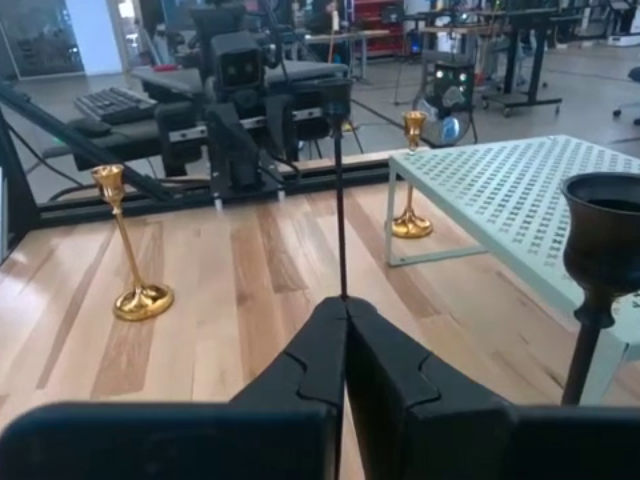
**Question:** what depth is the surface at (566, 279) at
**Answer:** Close to 25.4 centimeters.

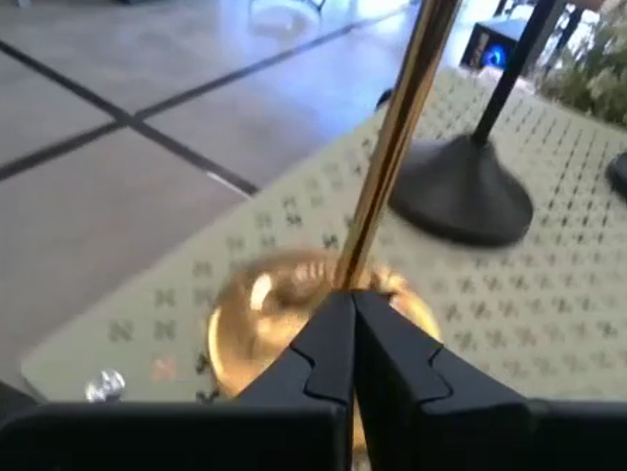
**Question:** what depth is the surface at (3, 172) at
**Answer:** Close to 156.5 centimeters.

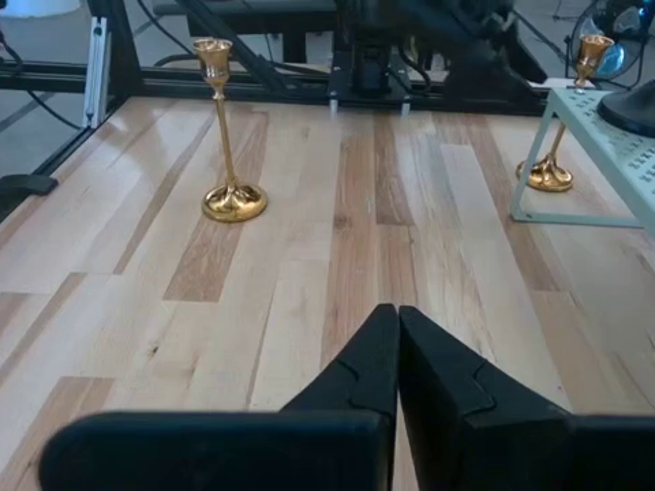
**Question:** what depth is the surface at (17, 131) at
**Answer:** Close to 60.5 centimeters.

